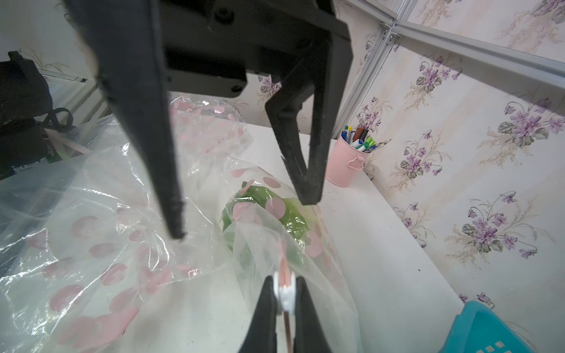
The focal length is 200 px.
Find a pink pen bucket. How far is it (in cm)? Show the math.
Location: (346, 159)
Edge pixels: (335, 184), (353, 147)
Span in the image = sqrt((353 - 335)^2 + (184 - 147)^2) = 41 px
Actual span: about 11.3 cm
Depth = focal length * actual span / span in the image = 200 * 11.3 / 41 = 55.1 cm
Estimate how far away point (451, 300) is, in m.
0.409
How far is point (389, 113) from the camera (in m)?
0.638
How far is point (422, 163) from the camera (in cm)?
54.4
